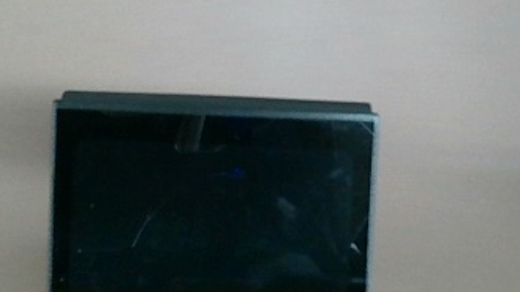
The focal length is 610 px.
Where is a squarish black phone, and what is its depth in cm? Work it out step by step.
Location: (209, 250)
Edge pixels: (51, 275), (365, 287)
Apparent span = √((365 − 51)² + (287 − 275)²) = 314 px
Physical span ≈ 6.9 cm
Distance = focal length × physical span / apparent span = 610 × 6.9 / 314 = 13.4 cm
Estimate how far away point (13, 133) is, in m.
0.28
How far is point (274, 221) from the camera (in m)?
0.13
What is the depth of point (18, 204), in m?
0.28
